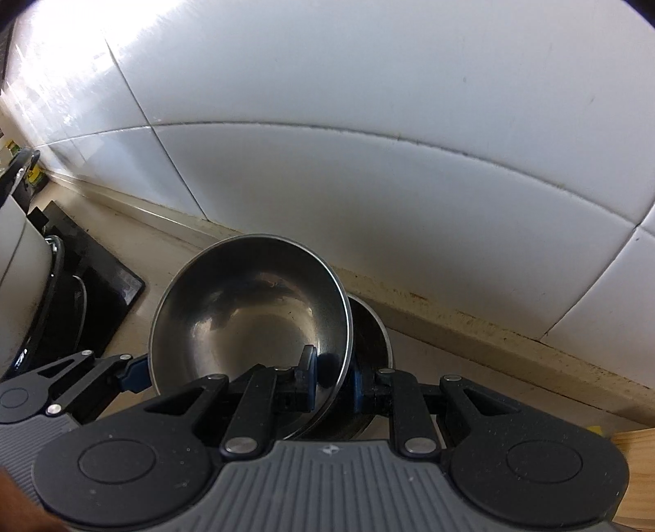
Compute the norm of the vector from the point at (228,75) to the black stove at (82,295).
approx. 38.0 cm
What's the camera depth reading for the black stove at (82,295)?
approx. 32.4 cm
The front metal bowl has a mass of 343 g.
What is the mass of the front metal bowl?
343 g
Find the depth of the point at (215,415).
approx. 7.3 cm
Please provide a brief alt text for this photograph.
Gripper before metal bowls on a kitchen counter
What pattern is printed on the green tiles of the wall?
The wall tiles are white rather than green, and they are plain.
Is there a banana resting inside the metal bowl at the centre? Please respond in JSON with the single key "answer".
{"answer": "no"}
